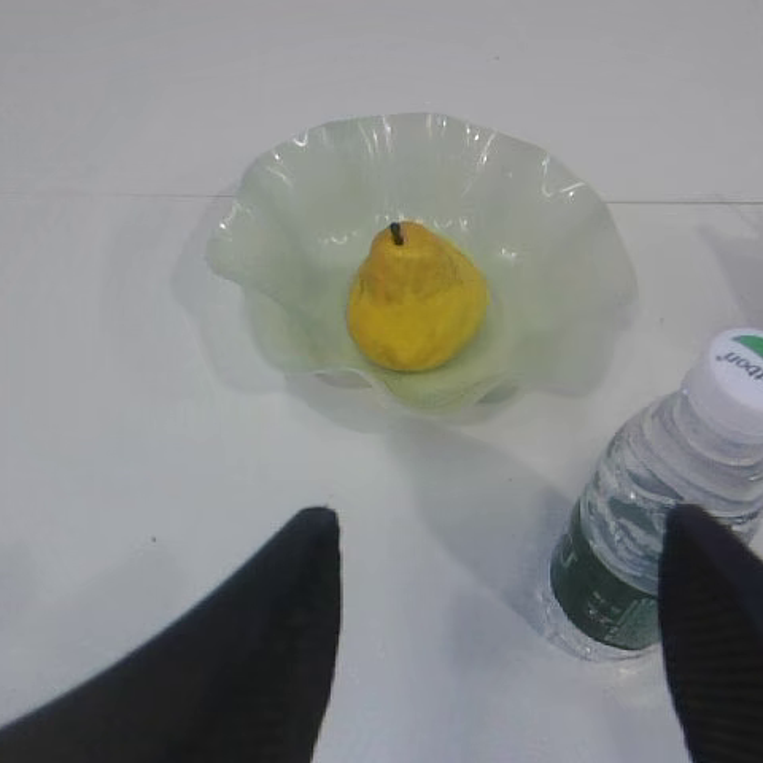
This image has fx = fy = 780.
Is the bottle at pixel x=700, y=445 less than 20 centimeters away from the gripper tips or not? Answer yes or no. yes
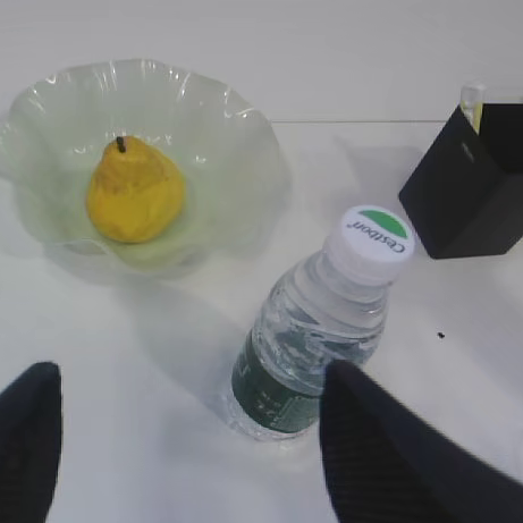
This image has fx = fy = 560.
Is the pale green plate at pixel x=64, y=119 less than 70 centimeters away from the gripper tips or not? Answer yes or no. yes
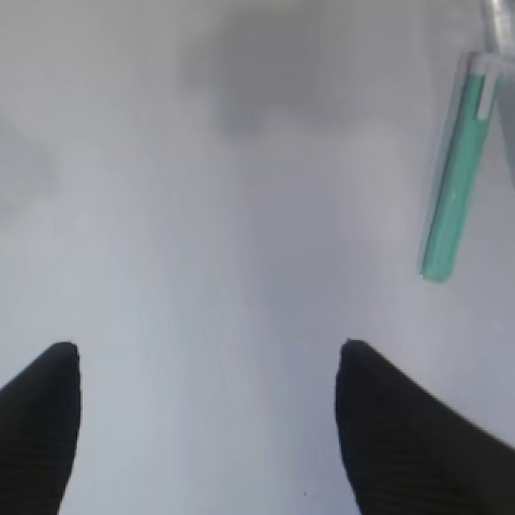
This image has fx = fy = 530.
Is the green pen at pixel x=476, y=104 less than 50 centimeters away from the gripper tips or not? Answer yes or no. yes
